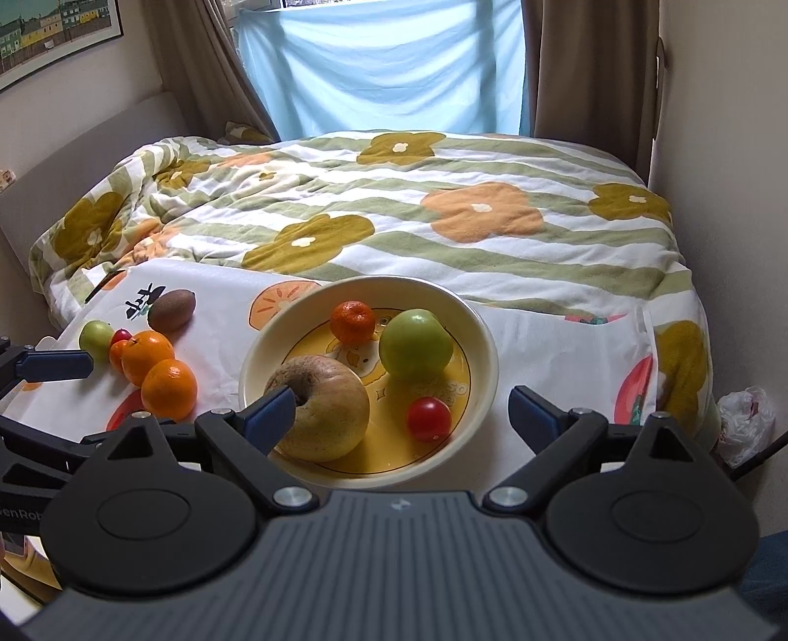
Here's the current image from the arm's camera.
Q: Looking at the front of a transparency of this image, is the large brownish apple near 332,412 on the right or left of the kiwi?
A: Right
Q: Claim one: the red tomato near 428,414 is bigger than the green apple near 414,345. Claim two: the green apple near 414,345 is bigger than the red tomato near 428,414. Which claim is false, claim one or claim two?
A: Claim one
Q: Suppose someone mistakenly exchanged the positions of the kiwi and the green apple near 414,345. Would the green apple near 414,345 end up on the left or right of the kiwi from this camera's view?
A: Left
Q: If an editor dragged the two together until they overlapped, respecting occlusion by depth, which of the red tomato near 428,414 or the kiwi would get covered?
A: The kiwi
